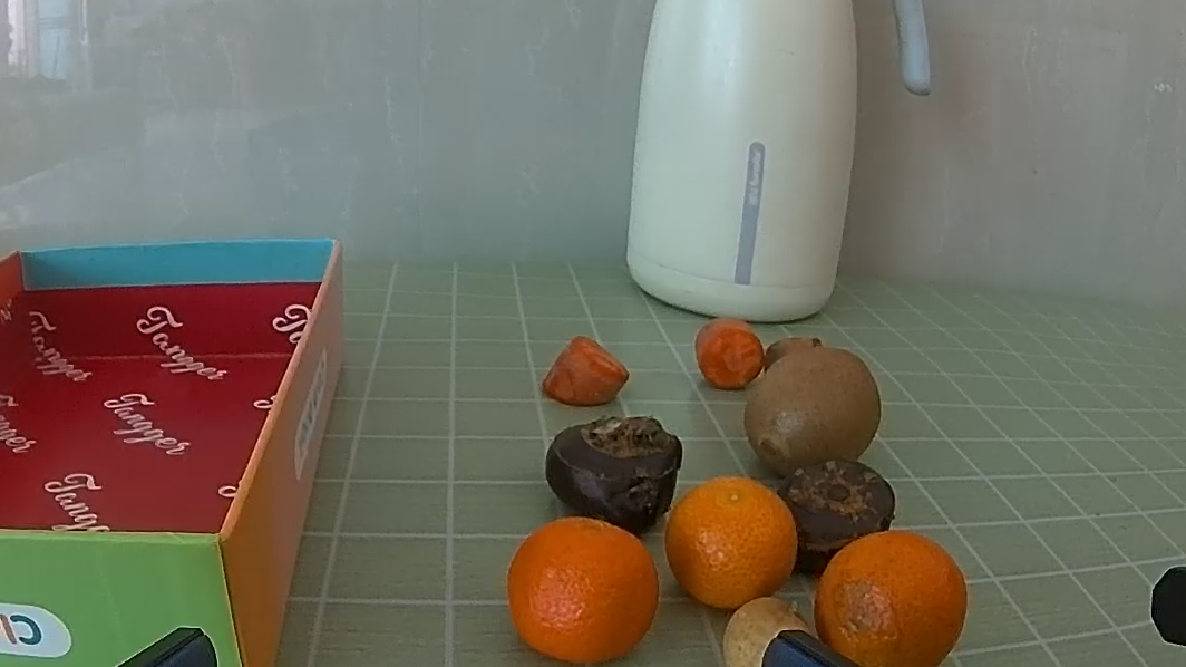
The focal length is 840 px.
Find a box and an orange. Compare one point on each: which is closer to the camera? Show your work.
Box: pixel (68, 467), depth ≈ 28.6 cm
Orange: pixel (582, 583), depth ≈ 20.1 cm
Compare the depths: 20.1 < 28.6
Closer: orange
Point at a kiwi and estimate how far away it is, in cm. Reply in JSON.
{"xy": [812, 407], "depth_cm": 28.3}
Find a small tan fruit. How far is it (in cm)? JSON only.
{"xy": [749, 624], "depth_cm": 19.7}
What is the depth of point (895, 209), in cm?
53.7
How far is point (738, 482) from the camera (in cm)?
23.2
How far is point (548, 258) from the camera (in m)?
0.555
